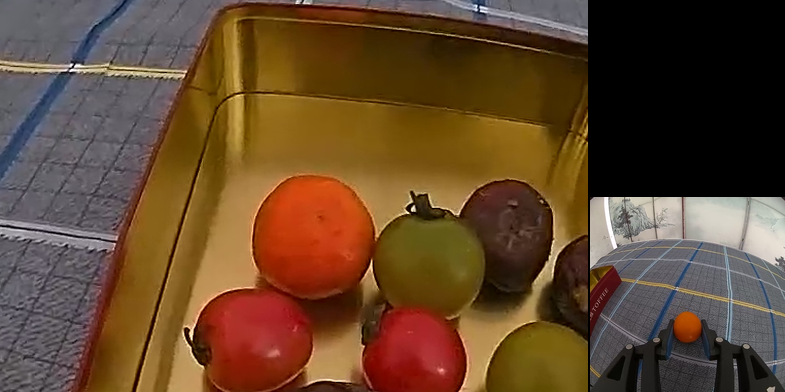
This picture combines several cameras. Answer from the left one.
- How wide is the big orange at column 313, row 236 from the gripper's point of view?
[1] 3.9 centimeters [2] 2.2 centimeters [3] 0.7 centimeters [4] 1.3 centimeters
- 1
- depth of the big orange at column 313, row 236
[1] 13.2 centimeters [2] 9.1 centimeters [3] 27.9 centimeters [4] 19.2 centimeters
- 4
